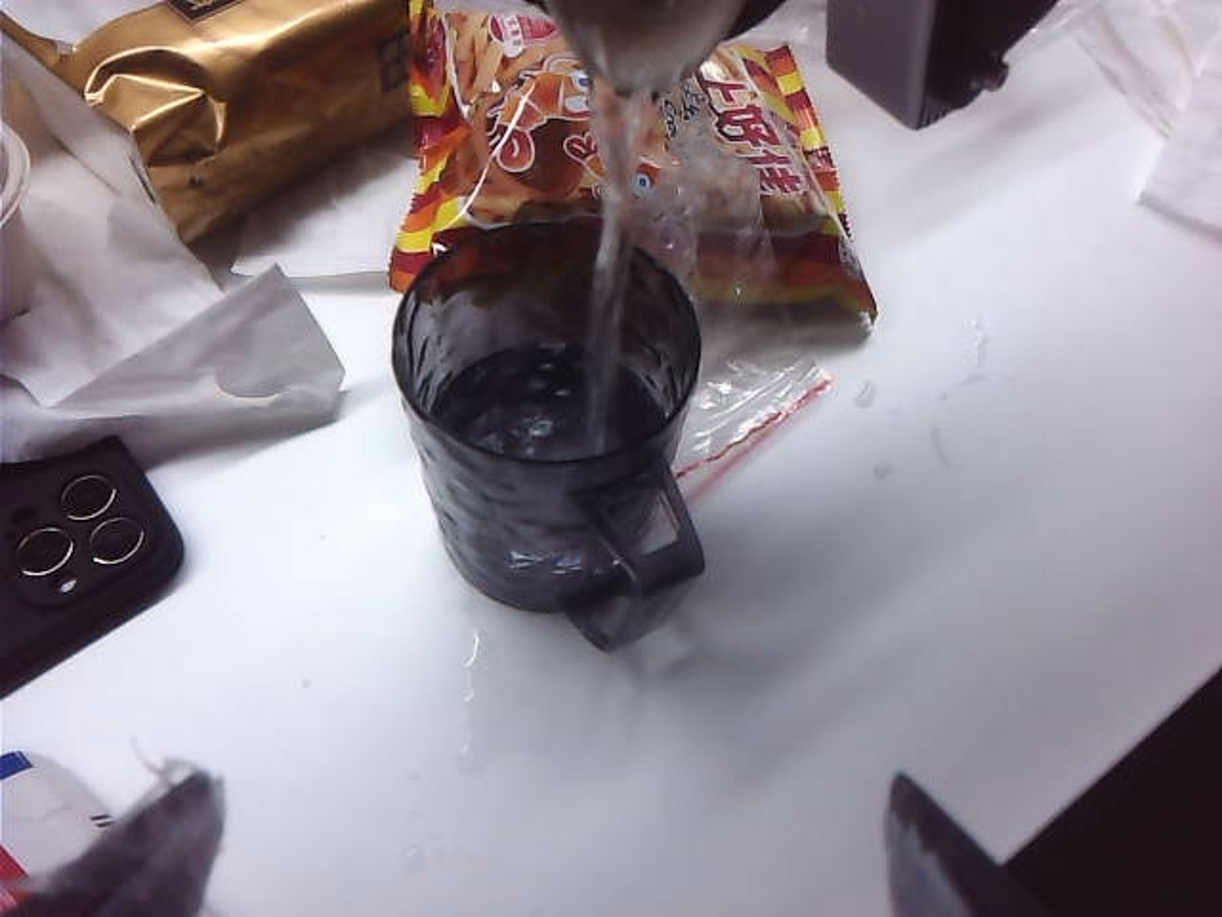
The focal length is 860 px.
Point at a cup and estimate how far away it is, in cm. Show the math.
Location: (545, 438)
Edge pixels: (544, 224), (551, 610)
Apparent size = sqrt((551 - 544)^2 + (610 - 224)^2) = 386 px
Actual size: about 11.5 cm
Depth = focal length * actual size / apparent size = 860 * 11.5 / 386 = 25.6 cm
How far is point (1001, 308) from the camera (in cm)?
36.1
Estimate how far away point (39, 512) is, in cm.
26.8
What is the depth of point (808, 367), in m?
0.335
